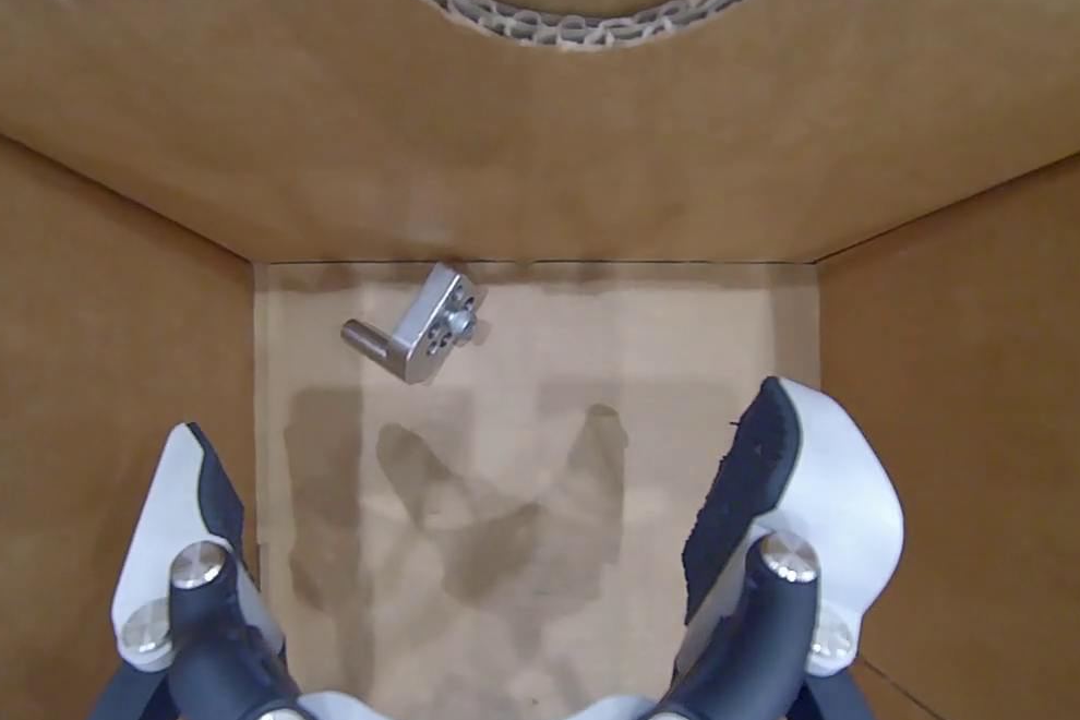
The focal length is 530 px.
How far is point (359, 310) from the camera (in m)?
0.195
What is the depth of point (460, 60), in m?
0.075
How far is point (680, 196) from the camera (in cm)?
12.8
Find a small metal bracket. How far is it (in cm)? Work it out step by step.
Position in the image: (440, 319)
Opposite edges: (375, 361), (465, 276)
Apparent size = √((465 - 375)² + (361 - 276)²) = 124 px
Real size ≈ 4.4 cm
Depth = focal length · real size / apparent size = 530 · 4.4 / 124 = 18.8 cm
